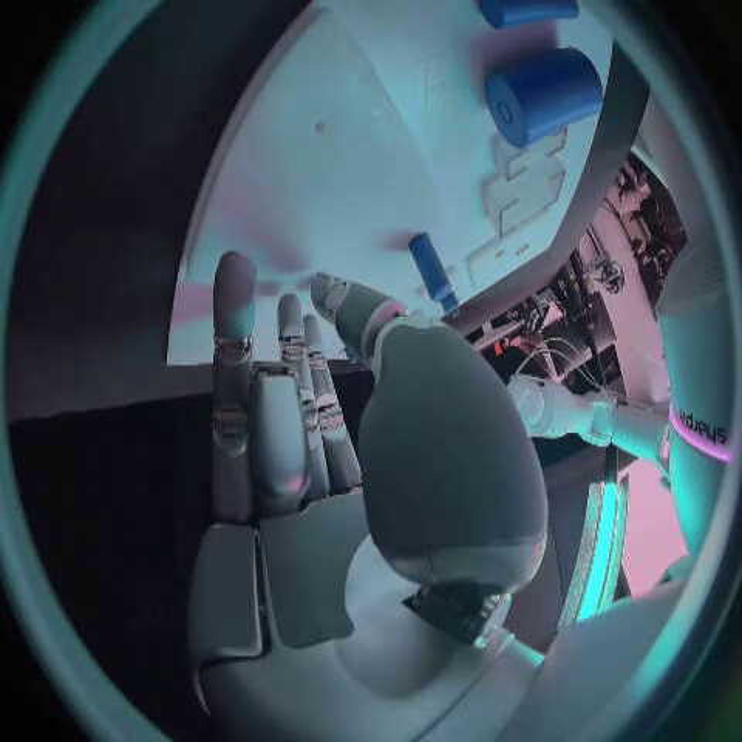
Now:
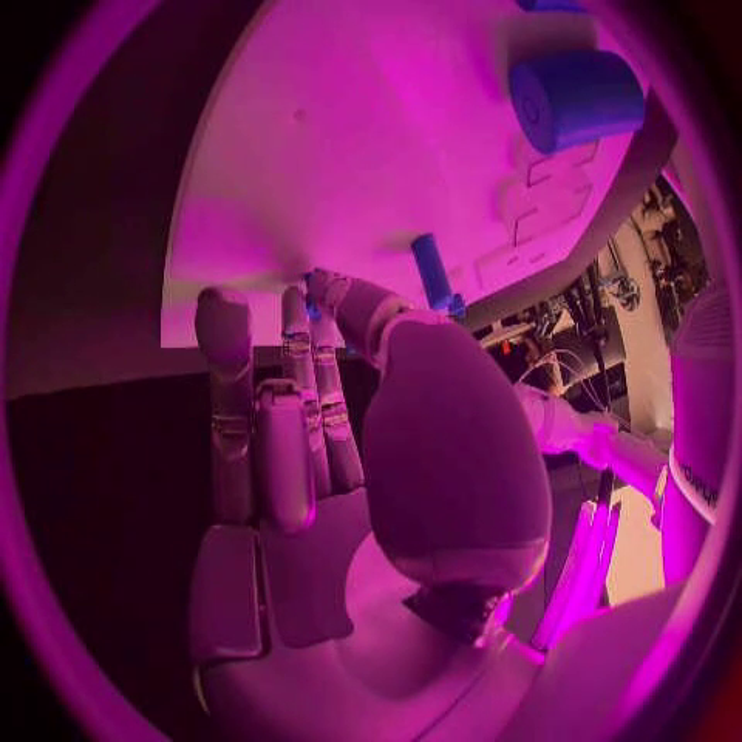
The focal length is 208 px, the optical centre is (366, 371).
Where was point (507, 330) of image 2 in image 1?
[498, 330]
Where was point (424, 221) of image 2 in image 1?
[418, 221]
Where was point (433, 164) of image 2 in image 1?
[424, 167]
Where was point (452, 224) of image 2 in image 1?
[442, 223]
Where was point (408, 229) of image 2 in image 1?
[404, 230]
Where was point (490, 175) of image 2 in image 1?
[475, 173]
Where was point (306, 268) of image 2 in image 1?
[310, 273]
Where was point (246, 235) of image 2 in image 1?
[256, 241]
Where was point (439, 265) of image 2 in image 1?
[435, 259]
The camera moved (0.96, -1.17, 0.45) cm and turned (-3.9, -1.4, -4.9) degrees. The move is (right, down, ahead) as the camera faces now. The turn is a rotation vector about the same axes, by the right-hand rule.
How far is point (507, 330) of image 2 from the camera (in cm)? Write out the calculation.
In image 1: (498, 330)
Lens distortion: too large to triangulate
Depth by eye ≈ 141.8 cm
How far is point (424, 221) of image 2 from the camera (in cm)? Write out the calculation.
In image 1: (418, 221)
Lens distortion: too large to triangulate
Depth by eye ≈ 12.2 cm
